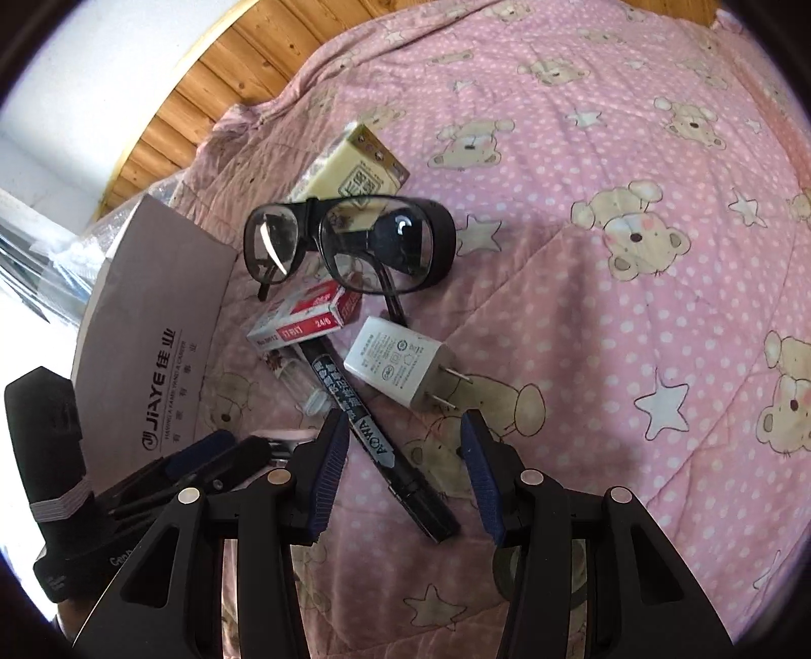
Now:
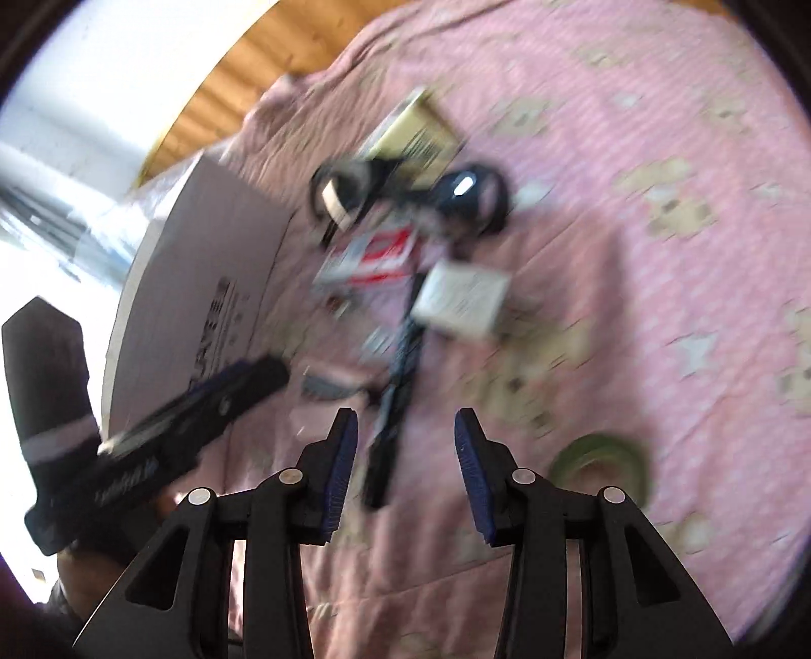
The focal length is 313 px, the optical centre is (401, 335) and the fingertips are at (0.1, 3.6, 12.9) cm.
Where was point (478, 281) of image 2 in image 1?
[411, 344]
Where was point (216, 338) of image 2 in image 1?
[165, 391]
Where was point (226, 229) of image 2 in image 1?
[169, 276]
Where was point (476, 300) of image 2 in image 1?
[413, 366]
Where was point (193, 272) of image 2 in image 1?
[138, 323]
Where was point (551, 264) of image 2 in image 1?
[500, 314]
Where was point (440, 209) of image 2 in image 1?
[377, 255]
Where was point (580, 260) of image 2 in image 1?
[533, 308]
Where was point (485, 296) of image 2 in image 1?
[418, 361]
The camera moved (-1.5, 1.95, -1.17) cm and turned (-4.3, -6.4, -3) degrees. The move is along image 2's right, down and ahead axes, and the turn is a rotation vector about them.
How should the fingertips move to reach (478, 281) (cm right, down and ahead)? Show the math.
In image 1: (411, 344)
Lens distortion: small
Without the rotation = (411, 344) rotated by (4.3, 6.4, 3) degrees = (446, 322)
Disparity in y = 322 - 281 = 41 px
Pixels from centre = 322 - 335 = -13 px
Depth = (focal length × move down - pixels from centre × move ahead) / disparity = (313 × 1.95 - (-13) × (-1.17)) / 41 = (610.35 - 15.21) / 41 = 595.14 / 41 = 14.5 cm
Right of the camera ≈ 3.7 cm
Down from the camera ≈ -2.6 cm
From the fingertips = (right, down, depth) - fingertips = (3.7, -2.6, 14.5) - (0.1, 3.6, 12.9) = (3.6, -6.2, 1.6) cm
Would closing now pinch that exact spot? no
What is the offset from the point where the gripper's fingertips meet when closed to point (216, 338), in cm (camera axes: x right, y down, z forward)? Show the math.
In image 1: (165, 391)
Lens distortion: too large to triangulate
Estimated depth ≈ 24.1 cm
Right of the camera ≈ -16.4 cm
Down from the camera ≈ 0.3 cm
From the fingertips = (right, down, depth) - fingertips = (-16.4, 0.3, 24.1) - (0.1, 3.6, 12.9) = (-16.5, -3.3, 11.2) cm
Would closing now pinch that exact spot? no
